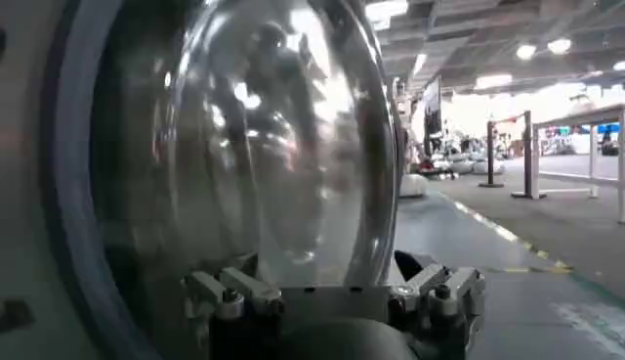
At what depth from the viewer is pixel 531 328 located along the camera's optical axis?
3.441 feet

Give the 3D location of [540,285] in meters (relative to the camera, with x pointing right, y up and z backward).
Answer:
(0.986, -0.438, -1.388)

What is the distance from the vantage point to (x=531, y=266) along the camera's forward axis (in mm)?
1626

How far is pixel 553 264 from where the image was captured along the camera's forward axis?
1615 millimetres

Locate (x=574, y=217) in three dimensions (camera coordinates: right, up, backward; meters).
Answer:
(2.132, -0.273, -2.608)

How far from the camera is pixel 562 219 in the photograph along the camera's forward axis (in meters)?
2.607

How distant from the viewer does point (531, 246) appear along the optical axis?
1969mm

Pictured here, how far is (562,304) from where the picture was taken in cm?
118.5

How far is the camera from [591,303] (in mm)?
1184

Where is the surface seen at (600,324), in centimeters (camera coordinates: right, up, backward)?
(92.5, -45.1, -103.6)

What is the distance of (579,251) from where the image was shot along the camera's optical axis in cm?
178.7

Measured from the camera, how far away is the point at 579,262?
1.616 m
